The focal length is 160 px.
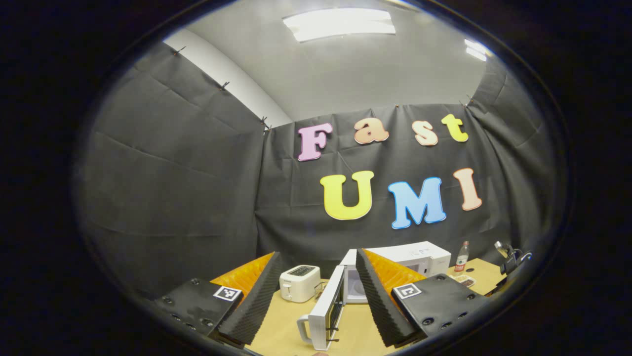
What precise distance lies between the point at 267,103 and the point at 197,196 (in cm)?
236.2

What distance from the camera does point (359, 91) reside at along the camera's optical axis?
7.124 ft

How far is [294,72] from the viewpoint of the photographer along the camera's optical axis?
6.482 ft

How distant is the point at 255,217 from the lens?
3.505 ft

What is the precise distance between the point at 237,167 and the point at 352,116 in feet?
3.366

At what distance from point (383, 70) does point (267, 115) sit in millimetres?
2038

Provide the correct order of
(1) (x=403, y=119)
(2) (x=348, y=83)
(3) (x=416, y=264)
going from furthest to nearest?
(2) (x=348, y=83) → (1) (x=403, y=119) → (3) (x=416, y=264)

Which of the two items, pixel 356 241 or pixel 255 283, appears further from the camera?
pixel 356 241

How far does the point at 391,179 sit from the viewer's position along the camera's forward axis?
915 mm

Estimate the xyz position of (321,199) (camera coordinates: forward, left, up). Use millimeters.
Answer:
(1010, -33, -143)

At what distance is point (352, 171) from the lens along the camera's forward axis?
1017 mm

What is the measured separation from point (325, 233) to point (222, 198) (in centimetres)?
68.8

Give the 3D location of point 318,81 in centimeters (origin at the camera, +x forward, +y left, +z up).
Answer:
(214.6, -2.6, 184.3)

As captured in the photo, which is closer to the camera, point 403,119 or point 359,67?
point 403,119

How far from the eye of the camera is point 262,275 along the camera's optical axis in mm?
95

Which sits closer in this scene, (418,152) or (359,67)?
(418,152)

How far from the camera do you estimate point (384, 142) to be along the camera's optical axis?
1.023 m

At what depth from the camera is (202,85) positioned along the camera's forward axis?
73.4 centimetres

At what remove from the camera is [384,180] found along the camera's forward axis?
92.7cm

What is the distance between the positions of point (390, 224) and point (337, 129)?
90.3 cm

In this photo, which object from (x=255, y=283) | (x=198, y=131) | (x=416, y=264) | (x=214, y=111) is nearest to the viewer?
(x=255, y=283)

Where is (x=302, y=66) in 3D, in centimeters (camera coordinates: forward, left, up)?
(184.4, 21.4, 201.5)

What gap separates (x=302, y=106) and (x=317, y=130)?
1.875 meters
